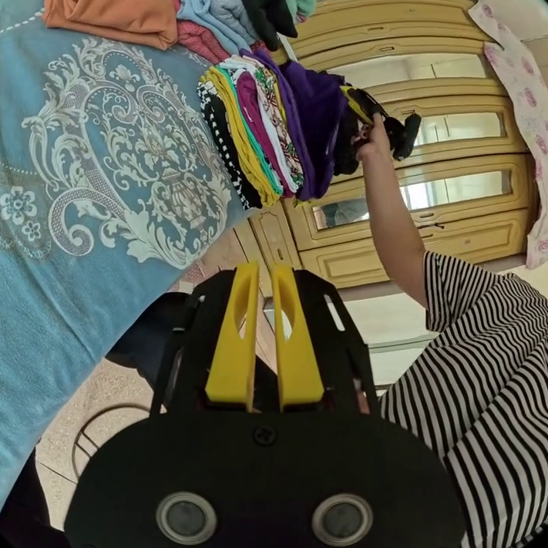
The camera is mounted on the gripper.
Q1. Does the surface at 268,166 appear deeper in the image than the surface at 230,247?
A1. No.

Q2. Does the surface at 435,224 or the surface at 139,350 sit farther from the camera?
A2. The surface at 435,224.

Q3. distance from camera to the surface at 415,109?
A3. 827 millimetres.

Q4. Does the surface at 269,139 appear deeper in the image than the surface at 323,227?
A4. No.

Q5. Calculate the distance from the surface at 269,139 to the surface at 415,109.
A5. 1073 millimetres.

